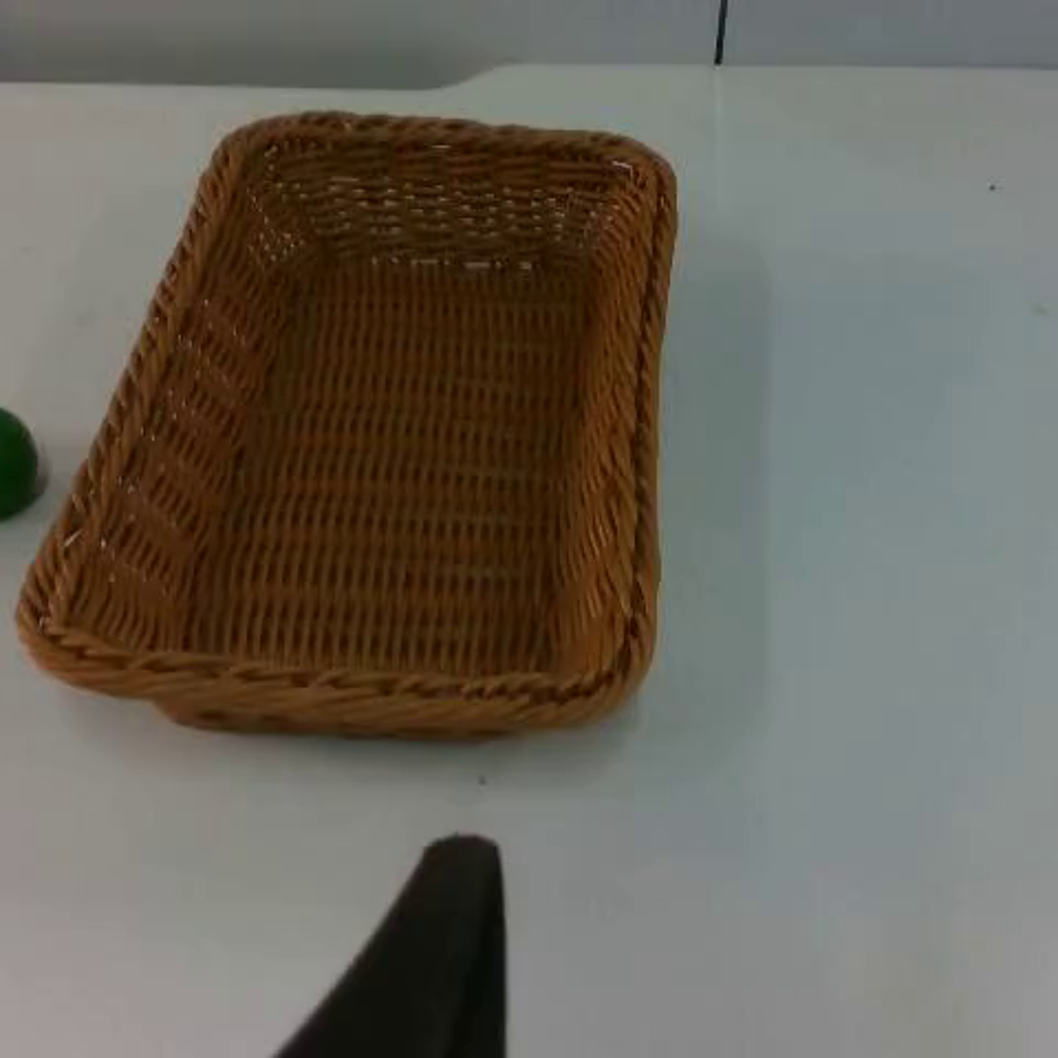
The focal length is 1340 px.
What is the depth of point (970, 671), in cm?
48.3
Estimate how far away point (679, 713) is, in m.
0.470
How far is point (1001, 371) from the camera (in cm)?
58.7
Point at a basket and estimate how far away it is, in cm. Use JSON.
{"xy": [360, 508], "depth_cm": 52.1}
